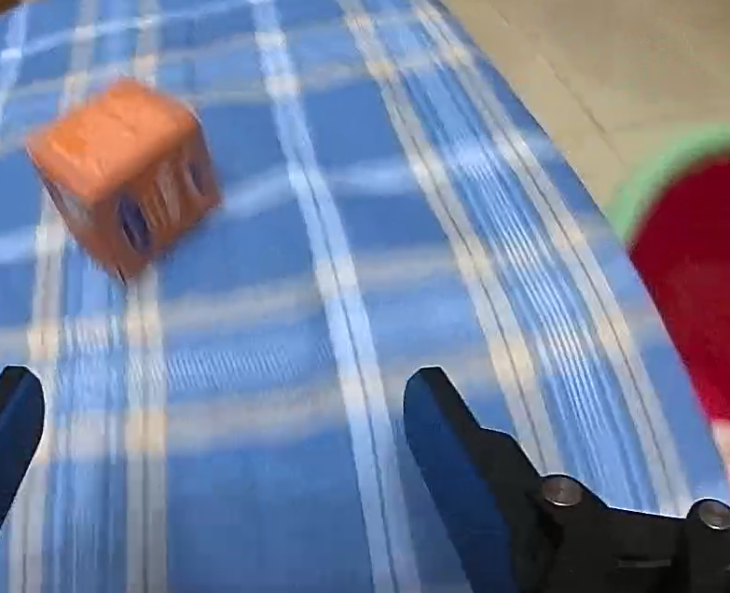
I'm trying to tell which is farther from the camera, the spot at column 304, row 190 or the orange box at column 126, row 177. The spot at column 304, row 190 lies farther out.
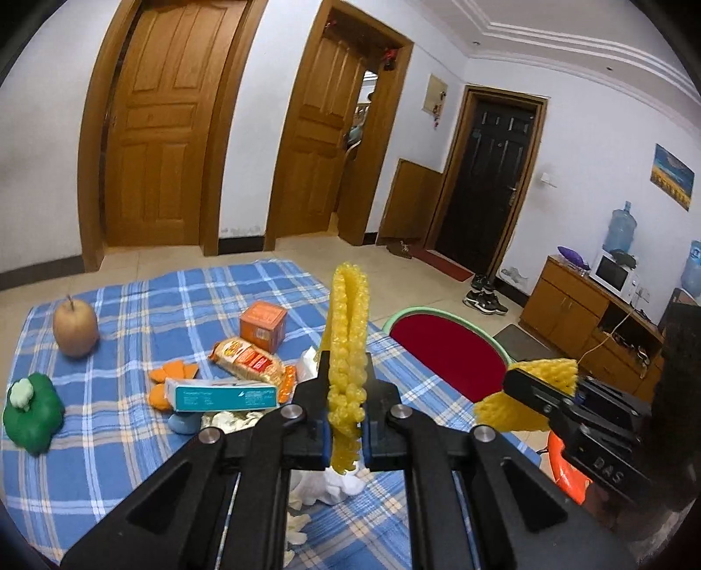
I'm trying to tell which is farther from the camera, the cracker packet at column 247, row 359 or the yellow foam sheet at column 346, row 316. The cracker packet lies farther out.
